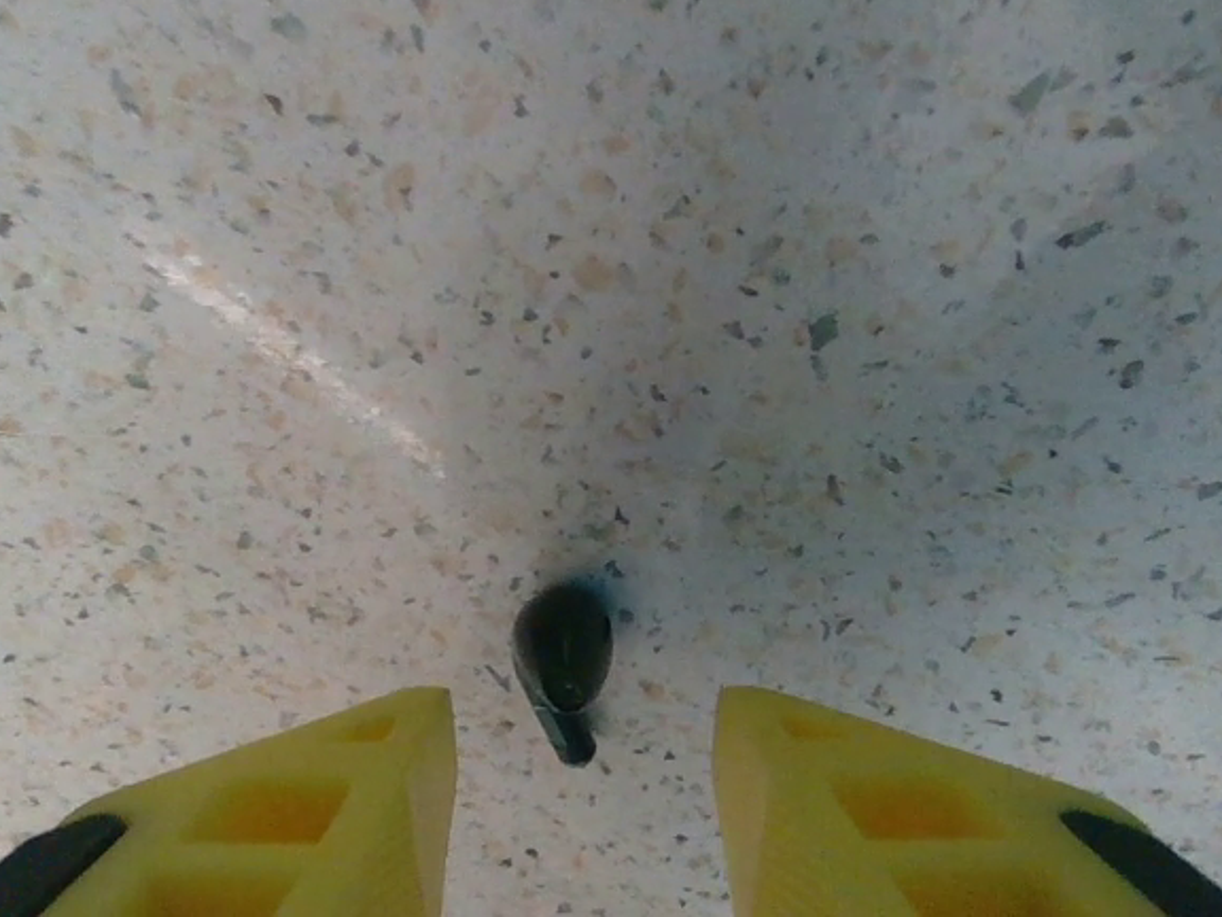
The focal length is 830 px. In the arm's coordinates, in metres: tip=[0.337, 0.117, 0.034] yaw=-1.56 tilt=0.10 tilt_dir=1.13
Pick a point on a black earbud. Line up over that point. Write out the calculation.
Black earbud: at (561, 652)
Going straight down, the gripper lands at: (591, 646)
Offset right in the image ≈ -0.004 m
Offset up in the image ≈ 0.000 m
Image right, in the arm's axes = (cos(yaw), sin(yaw)) = (cos(-1.56), sin(-1.56)) = (0.011, -1.000)
Image up, in the arm's axes = (-sin(yaw), cos(yaw)) = (1.000, 0.011)
Move = offset right · image right + offset up · image up = -0.004 · (0.011, -1.000) + 0.000 · (1.000, 0.011) = (0.000, 0.004) m
Goal = tip + move = (0.337, 0.117) + (0.000, 0.004) = (0.337, 0.121) m
Length of the move = √(0.000² + 0.004²) = 0.004 m
Lined up before moving (within 0.02 m)? 0.004 < 0.02, so yes
